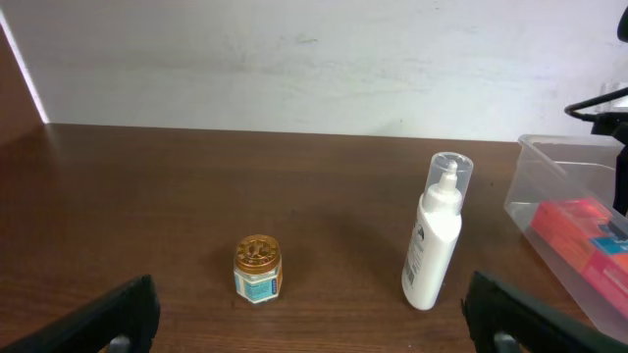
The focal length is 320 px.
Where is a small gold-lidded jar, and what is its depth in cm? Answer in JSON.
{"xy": [258, 273], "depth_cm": 26.6}
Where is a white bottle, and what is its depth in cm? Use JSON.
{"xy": [439, 221], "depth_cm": 23.9}
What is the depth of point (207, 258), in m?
0.34
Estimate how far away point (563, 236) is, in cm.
31.6
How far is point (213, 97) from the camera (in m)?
0.61
